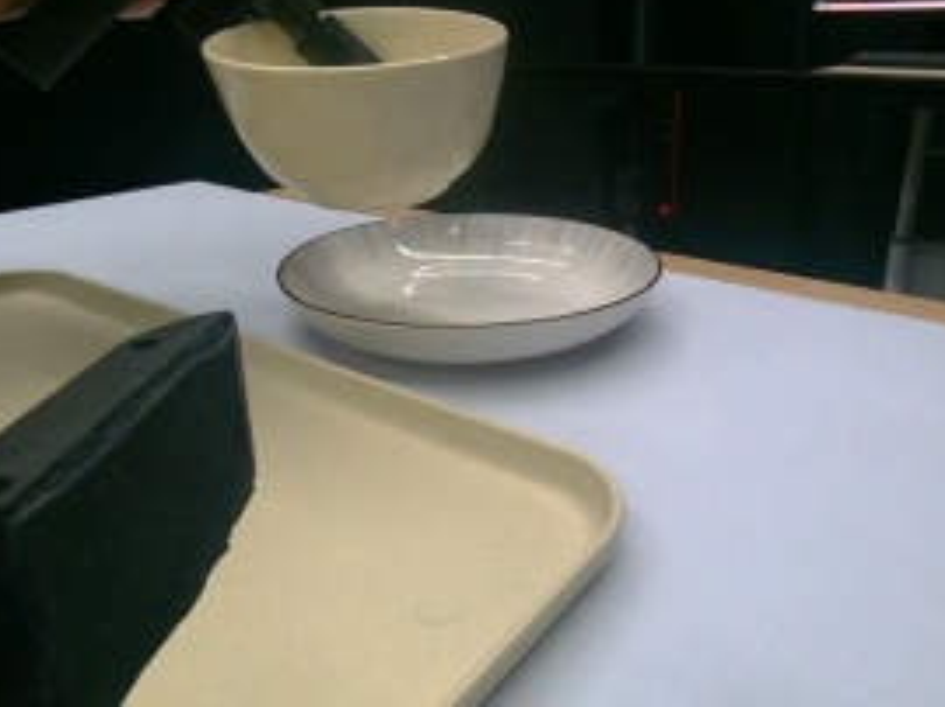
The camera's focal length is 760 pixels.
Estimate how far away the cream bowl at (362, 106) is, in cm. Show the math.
True size ~ 10.5 cm
Edge pixels: (225, 110), (495, 110)
Apparent size = 495 - 225 = 270 px
Depth = focal length * true size / apparent size = 760 * 10.5 / 270 = 29.6 cm
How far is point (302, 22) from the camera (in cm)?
33.3
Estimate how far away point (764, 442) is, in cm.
26.7
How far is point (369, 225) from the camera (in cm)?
42.8
